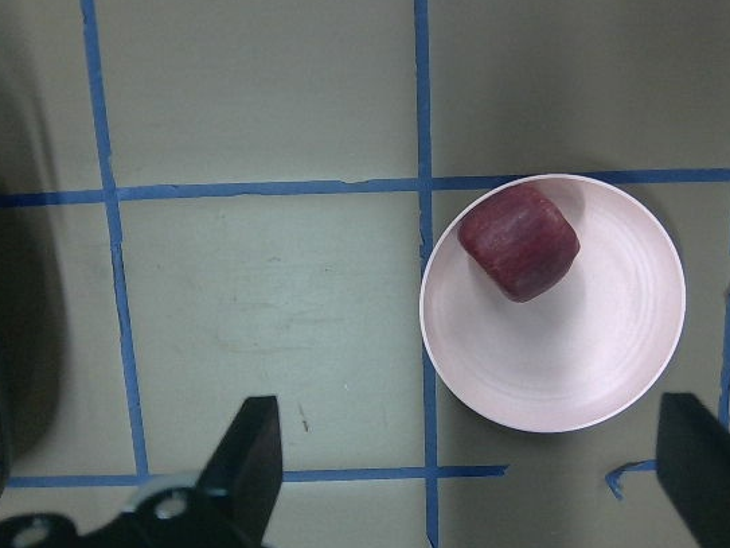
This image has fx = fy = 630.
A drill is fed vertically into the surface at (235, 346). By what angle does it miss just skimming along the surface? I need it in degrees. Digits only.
90
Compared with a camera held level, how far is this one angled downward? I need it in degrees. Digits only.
77
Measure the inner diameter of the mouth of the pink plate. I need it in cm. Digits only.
18.6
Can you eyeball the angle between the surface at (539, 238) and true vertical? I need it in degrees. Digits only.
78
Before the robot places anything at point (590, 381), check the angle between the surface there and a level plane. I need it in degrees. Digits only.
23
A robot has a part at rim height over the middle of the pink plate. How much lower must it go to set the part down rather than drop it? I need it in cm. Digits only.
2.2
